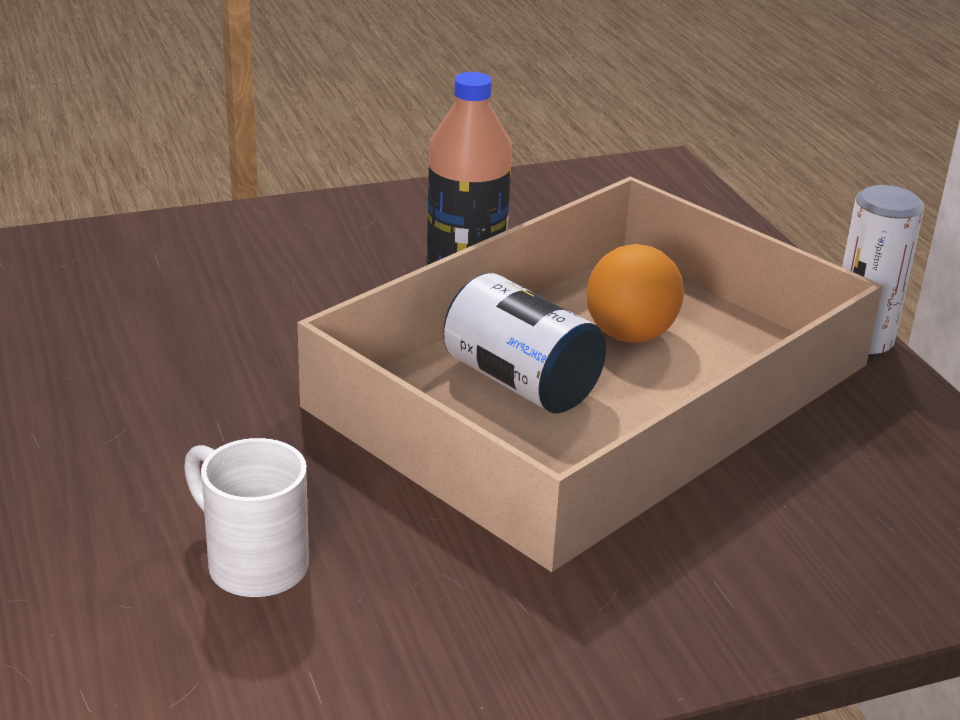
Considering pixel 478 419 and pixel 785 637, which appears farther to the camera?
pixel 478 419

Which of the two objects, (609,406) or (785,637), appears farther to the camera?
(609,406)

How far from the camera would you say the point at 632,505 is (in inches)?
40.16

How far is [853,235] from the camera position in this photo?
1180 mm

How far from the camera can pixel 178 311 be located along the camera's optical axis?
1.24m

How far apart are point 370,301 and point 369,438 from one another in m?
0.12

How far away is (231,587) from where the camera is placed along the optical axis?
0.95 m

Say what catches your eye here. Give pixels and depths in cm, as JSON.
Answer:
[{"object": "mug", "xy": [252, 528], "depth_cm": 91.6}, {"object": "can", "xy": [884, 251], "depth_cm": 116.6}]

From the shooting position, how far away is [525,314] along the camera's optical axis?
111.1 cm

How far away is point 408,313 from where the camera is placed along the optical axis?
45.97 inches

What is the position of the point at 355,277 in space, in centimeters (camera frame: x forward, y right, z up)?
(130.0, -10.9, 7.2)

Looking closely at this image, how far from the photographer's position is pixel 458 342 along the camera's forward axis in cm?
114.1

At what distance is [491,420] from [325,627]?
0.822 feet

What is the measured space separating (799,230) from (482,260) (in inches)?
89.88

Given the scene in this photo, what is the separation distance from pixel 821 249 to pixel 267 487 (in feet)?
8.21

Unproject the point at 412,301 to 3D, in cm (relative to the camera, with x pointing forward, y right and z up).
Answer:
(116.5, -5.3, 4.6)

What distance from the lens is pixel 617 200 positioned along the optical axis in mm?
1313

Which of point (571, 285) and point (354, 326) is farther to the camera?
point (571, 285)
